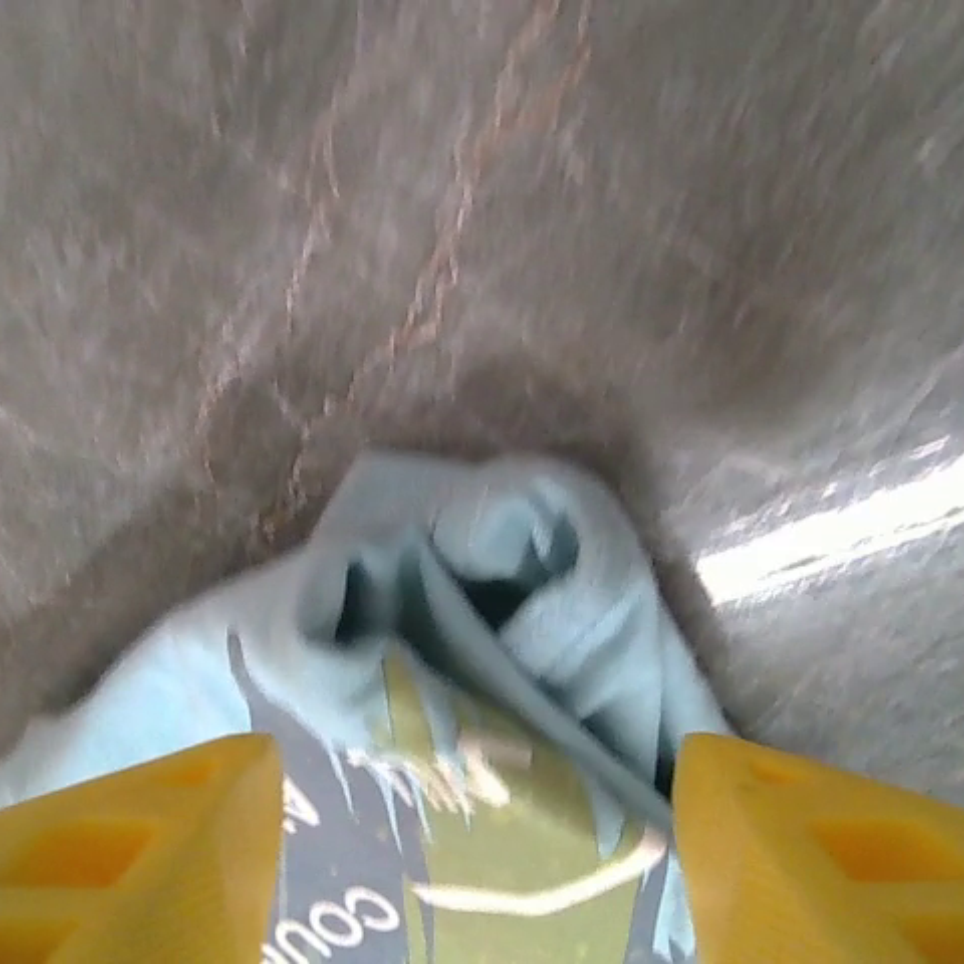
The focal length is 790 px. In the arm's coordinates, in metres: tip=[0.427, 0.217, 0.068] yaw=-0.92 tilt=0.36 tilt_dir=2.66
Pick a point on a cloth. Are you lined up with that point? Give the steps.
Cloth: at (474, 681)
Where the gripper would land: (537, 619)
Offset right in the image ≈ -0.007 m
Offset up in the image ≈ -0.009 m
Image right, in the arm's axes = (cos(yaw), sin(yaw)) = (cos(-0.92), sin(-0.92)) = (0.606, -0.796)
Image up, in the arm's axes = (-sin(yaw), cos(yaw)) = (0.796, 0.606)
Move = offset right × image right + offset up × image up = -0.007 × (0.606, -0.796) + (-0.009) × (0.796, 0.606) = (-0.011, 0.000) m
New position = tip + move = (0.427, 0.217) + (-0.011, 0.000) = (0.416, 0.217) m
Length of the move = √((-0.011)² + 0.000²) = 0.011 m
Lined up (within 0.02 m)? 0.011 < 0.02, so yes
